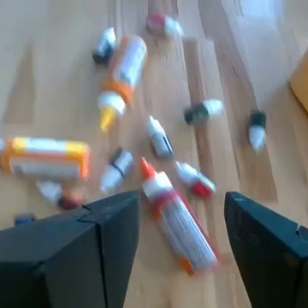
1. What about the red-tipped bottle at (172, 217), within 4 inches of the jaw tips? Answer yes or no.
No
